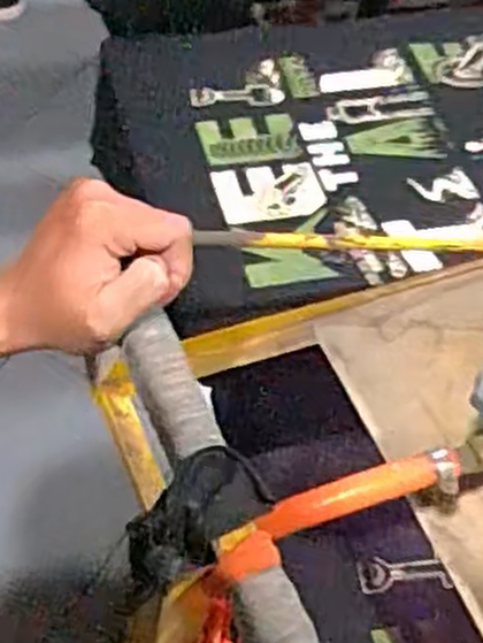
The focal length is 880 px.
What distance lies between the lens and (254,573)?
381mm

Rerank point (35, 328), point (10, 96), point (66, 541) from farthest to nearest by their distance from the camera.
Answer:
point (10, 96), point (66, 541), point (35, 328)

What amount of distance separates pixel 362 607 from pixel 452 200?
0.397 m

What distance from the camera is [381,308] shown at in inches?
25.88

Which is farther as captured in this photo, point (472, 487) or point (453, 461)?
point (472, 487)

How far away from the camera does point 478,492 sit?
1.818 ft

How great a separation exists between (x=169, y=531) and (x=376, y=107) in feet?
1.972

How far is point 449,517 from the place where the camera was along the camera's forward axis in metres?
0.557

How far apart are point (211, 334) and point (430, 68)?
46.1cm

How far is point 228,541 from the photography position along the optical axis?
0.389 meters

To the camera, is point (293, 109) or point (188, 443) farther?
point (293, 109)

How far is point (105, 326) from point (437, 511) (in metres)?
0.259

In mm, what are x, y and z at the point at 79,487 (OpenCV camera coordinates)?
(-318, 327, 1698)

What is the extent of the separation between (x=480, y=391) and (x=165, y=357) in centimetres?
15.5

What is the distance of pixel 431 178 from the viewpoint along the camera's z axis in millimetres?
830

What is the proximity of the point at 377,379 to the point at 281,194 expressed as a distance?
242 millimetres

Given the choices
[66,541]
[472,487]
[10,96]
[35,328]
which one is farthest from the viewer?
[10,96]

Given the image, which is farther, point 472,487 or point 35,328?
point 472,487

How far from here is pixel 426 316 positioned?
24.90 inches

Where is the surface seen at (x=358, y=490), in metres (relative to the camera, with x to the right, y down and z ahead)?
(0.060, 0.088, 0.458)

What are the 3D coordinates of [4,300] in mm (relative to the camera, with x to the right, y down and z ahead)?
(-127, -11, 459)

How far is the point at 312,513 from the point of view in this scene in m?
0.453

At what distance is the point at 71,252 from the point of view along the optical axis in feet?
1.429
